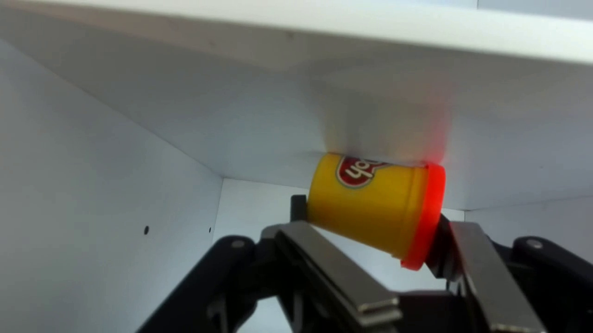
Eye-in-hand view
Point to the yellow container.
Answer: <361, 203>
I'd like the distance from the camera to the higher board at <231, 106>. Use centimetres. Digits only.
Answer: 12.3
